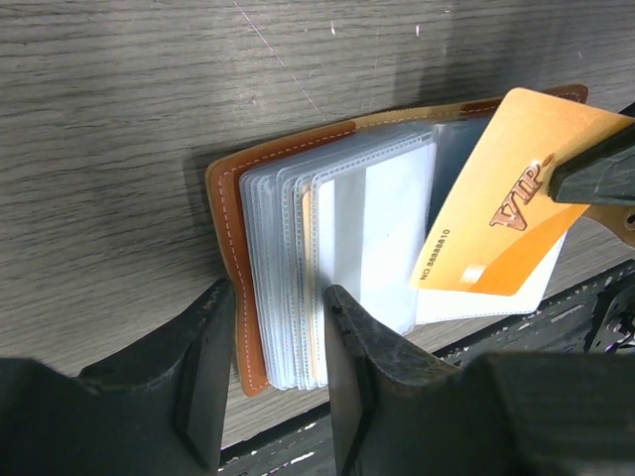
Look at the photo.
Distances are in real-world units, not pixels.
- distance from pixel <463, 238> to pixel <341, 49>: 83 millimetres
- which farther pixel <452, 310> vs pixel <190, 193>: Pixel <452, 310>
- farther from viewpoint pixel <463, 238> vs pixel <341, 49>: Pixel <463, 238>
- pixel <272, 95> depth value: 131 millimetres
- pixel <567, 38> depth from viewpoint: 193 millimetres
